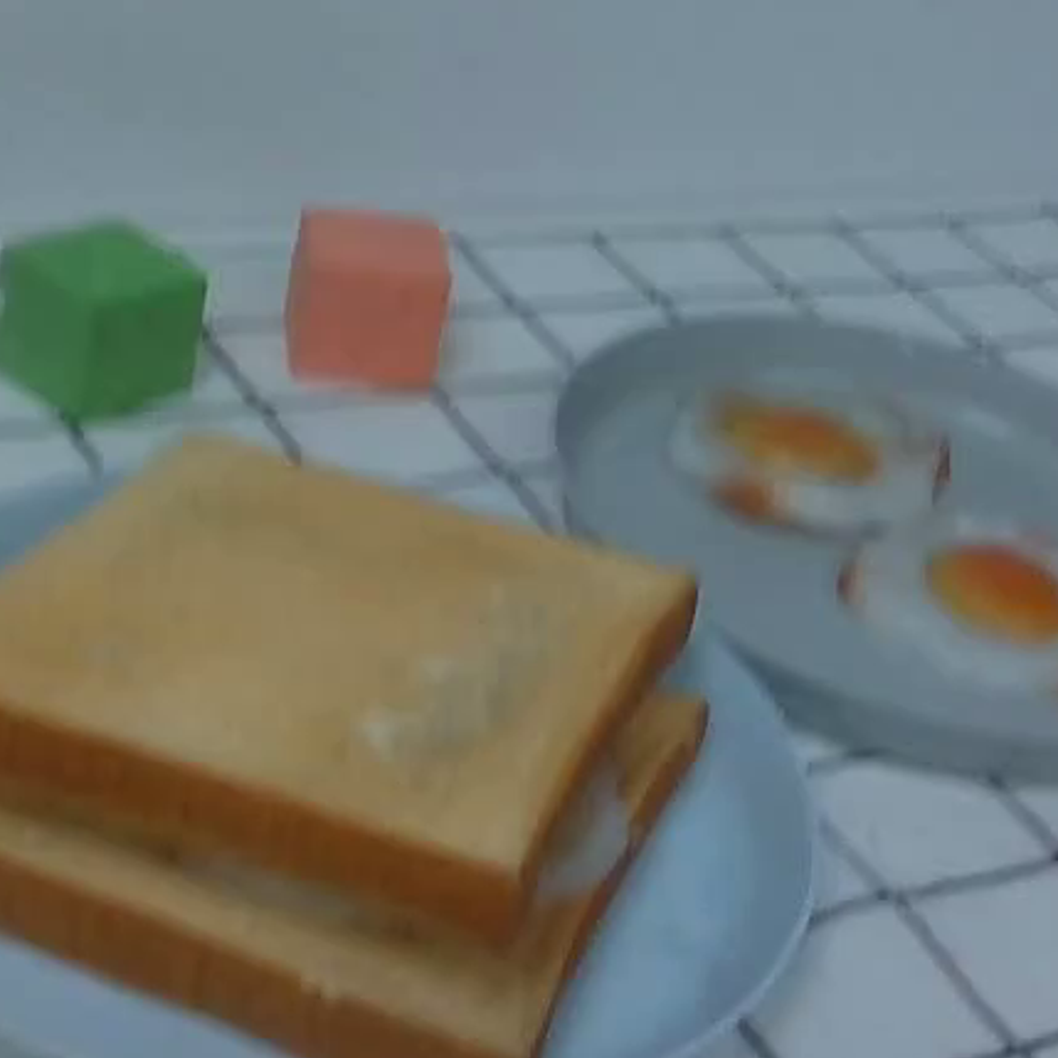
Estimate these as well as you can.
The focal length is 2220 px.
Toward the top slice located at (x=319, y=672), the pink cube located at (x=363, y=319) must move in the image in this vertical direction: down.
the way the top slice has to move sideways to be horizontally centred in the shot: right.
